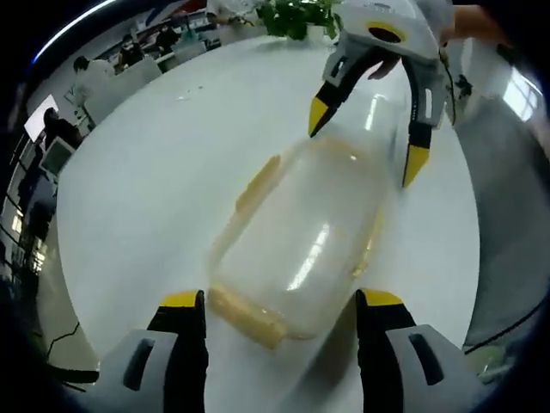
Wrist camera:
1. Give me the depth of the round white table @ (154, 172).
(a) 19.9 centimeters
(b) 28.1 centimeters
a
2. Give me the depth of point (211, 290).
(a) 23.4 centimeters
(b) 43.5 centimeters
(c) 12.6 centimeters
c
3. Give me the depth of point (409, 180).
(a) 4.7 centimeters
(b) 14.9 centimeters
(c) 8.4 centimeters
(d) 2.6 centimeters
b
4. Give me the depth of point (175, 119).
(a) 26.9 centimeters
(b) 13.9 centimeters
a
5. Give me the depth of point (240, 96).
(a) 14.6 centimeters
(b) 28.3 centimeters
b
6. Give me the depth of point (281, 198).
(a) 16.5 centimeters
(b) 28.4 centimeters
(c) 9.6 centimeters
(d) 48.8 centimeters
a
